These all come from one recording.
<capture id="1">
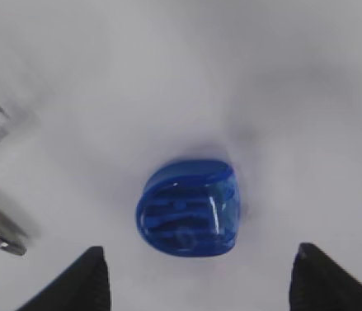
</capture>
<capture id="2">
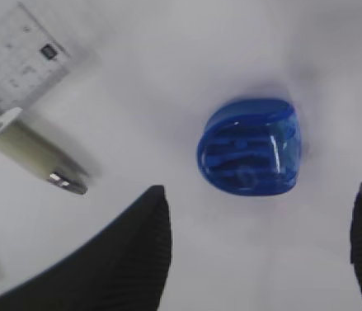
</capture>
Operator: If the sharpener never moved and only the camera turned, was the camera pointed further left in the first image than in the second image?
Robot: no
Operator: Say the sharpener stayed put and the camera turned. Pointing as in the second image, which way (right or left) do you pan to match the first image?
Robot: right
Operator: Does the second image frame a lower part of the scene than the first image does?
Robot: yes
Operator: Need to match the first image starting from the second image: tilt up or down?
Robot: up
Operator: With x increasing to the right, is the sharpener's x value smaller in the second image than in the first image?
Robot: no
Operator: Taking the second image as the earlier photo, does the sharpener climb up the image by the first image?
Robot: no
